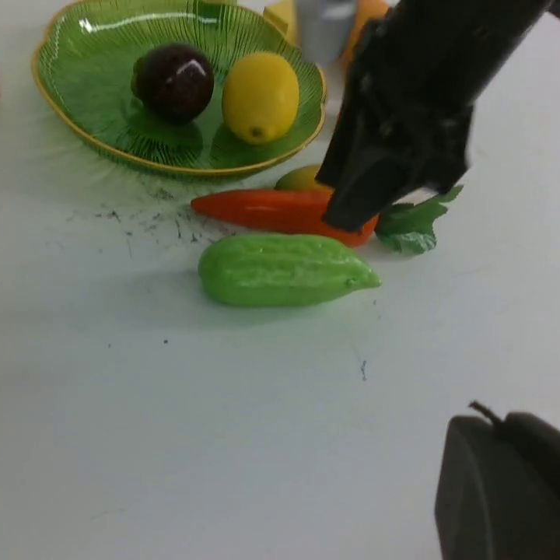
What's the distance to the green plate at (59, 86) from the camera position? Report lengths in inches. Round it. 23 in
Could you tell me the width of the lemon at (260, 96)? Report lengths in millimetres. 61 mm
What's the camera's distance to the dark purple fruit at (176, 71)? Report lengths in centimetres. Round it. 55 cm
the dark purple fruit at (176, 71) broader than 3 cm yes
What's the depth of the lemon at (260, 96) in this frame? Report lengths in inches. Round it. 22 in
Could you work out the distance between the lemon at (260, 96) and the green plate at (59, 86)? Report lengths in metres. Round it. 0.17 m
